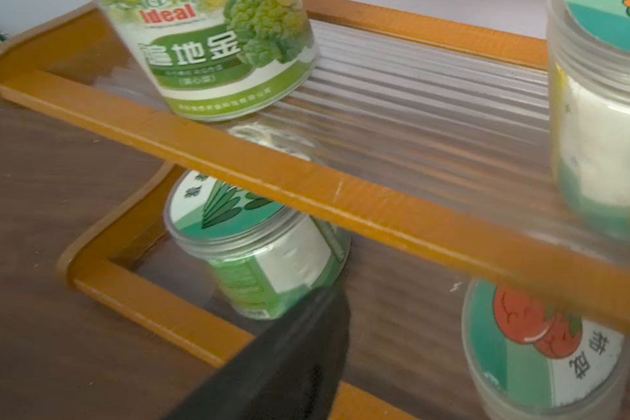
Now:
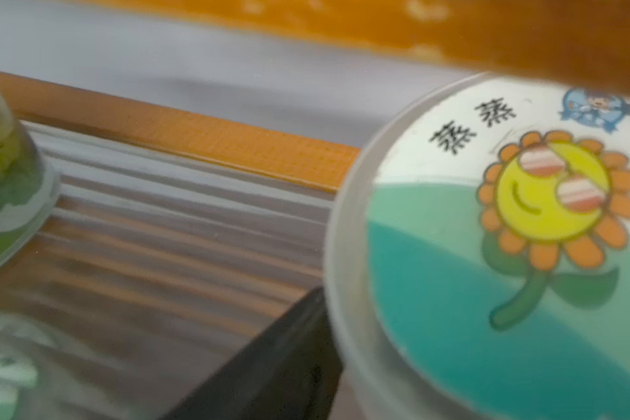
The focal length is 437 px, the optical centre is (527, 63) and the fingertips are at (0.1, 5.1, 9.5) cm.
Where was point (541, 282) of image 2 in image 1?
out of view
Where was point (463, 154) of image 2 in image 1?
out of view
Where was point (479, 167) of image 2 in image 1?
out of view
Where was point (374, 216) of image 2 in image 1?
[568, 0]
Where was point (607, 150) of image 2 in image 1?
out of view
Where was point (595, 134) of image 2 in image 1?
out of view
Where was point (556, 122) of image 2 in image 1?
out of view
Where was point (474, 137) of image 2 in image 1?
out of view
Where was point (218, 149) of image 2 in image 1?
[408, 29]
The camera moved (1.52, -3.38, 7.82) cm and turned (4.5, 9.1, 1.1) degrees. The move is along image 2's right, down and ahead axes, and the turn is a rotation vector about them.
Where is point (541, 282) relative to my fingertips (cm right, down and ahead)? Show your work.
Match in image 1: out of view, so can't triangulate
Estimated depth ≈ 6.9 cm
Right of the camera ≈ 0.2 cm
Down from the camera ≈ 3.2 cm
Offset = (right, down, depth) - fingertips = (0.2, 3.2, 6.9) - (0.1, 5.1, 9.5) = (0.1, -1.9, -2.6) cm
If I closed now, would that point be between the fingertips? no
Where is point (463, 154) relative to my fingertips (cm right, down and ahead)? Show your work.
Match in image 1: out of view, so can't triangulate
Estimated depth ≈ 8.8 cm
Right of the camera = (x - centre x) * depth / focal length = (463 - 527) * 8.8 / 437 = -1.3 cm
Down from the camera = (y - centre y) * depth / focal length = (154 - 63) * 8.8 / 437 = 1.8 cm
Offset = (right, down, depth) - fingertips = (-1.3, 1.8, 8.8) - (0.1, 5.1, 9.5) = (-1.4, -3.3, -0.7) cm
If I closed now, would that point be between the fingertips? no
